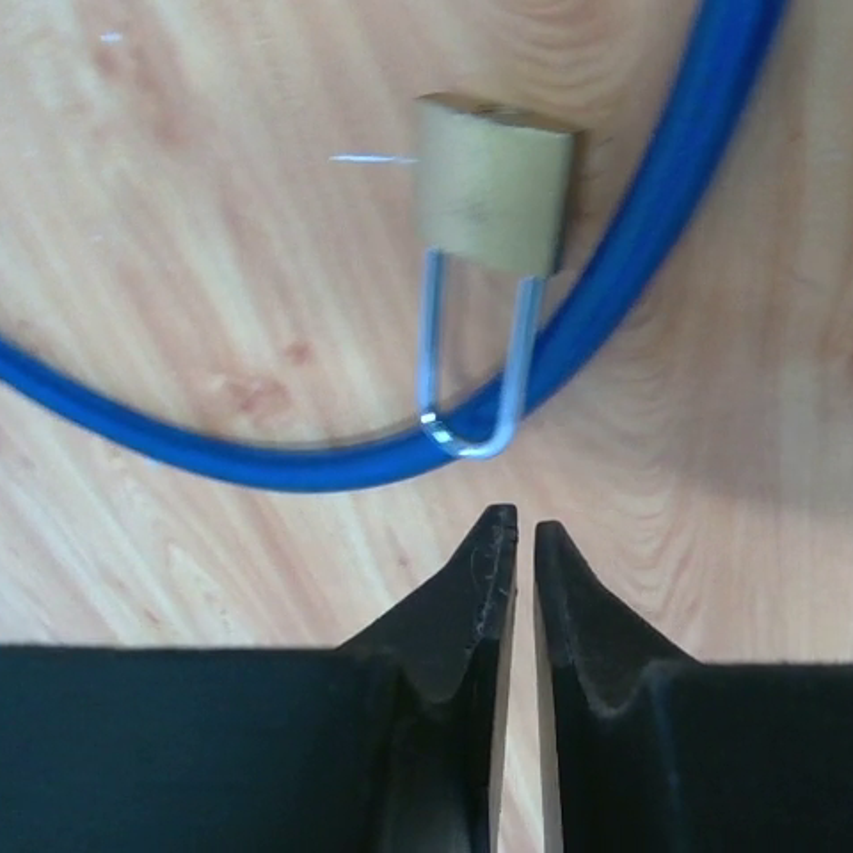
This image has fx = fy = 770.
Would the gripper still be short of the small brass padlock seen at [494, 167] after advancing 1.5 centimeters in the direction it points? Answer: Yep.
